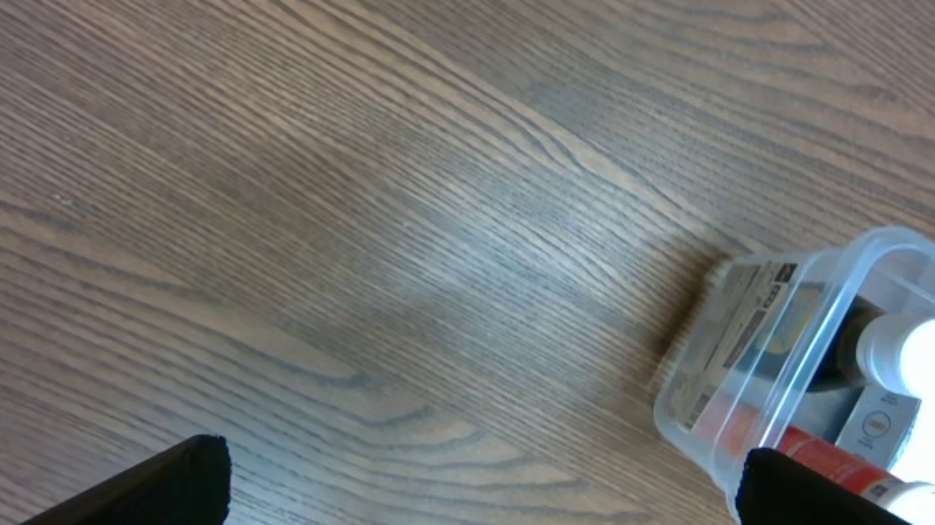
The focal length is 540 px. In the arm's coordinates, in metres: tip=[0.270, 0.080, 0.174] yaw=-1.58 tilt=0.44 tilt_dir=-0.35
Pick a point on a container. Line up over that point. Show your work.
Container: pixel (746, 357)
Where the gripper would land: (423, 329)
Gap right in the image ≈ 0.135 m
Gap up in the image ≈ -0.005 m
Image right, in the arm's axes = (cos(yaw), sin(yaw)) = (cos(-1.58), sin(-1.58)) = (-0.009, -1.000)
Image up, in the arm's axes = (-sin(yaw), cos(yaw)) = (1.000, -0.009)
Move = gap right × image right + gap up × image up = 0.135 × (-0.009, -1.000) + (-0.005) × (1.000, -0.009) = (-0.006, -0.135) m
Goal = tip + move = (0.270, 0.080) + (-0.006, -0.135) = (0.264, -0.055) m
Distance to move = √((-0.006)² + (-0.135)²) = 0.135 m
Lined up before the move (within 0.02 m)? 0.135 ≥ 0.02, so no
